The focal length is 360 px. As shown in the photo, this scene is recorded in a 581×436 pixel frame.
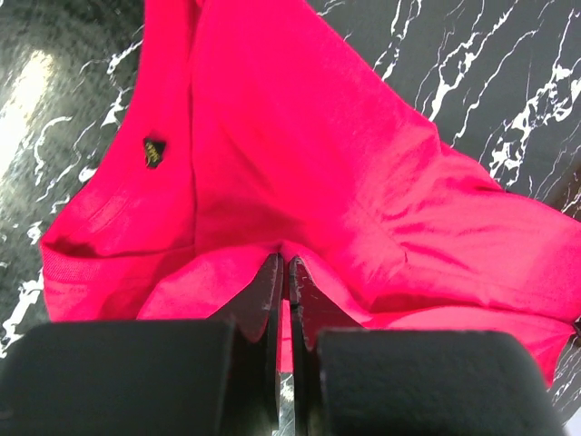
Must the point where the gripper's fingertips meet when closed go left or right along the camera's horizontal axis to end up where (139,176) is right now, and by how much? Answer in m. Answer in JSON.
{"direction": "left", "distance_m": 0.083}

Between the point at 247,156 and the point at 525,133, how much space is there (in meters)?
0.258

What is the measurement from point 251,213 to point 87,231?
9.7cm

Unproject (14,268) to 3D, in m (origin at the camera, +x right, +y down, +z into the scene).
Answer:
(-0.157, 0.027, 0.198)

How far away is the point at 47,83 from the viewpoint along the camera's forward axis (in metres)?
0.172

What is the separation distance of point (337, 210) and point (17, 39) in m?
0.204

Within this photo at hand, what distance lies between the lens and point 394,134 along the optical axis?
250 millimetres

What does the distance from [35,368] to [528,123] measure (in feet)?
1.236

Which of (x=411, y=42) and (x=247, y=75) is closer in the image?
(x=247, y=75)

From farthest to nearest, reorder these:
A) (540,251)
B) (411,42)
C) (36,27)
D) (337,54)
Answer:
(540,251), (411,42), (337,54), (36,27)

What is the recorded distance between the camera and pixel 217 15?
0.576 ft

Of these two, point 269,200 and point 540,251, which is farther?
point 540,251

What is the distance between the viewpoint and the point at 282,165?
0.760 ft

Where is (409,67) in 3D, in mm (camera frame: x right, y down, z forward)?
(82, -106, 244)

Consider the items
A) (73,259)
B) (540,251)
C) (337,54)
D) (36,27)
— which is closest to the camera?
(36,27)

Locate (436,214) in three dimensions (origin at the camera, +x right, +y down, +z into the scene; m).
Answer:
(0.125, -0.006, 0.306)

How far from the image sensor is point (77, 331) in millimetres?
34

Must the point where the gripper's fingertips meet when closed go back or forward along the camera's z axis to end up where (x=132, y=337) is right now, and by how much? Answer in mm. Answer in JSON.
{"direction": "back", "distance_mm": 116}

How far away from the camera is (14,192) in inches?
7.23

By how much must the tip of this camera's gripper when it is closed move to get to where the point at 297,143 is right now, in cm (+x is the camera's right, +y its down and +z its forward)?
(0.5, -7.0, 7.8)

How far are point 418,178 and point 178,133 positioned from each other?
183 mm

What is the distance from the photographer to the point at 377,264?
299 mm

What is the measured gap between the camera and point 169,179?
20.5cm

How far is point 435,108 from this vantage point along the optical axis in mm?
266

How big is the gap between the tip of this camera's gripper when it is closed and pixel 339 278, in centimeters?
14.3

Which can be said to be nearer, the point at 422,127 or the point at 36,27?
the point at 36,27

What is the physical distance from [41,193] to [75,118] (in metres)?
0.045
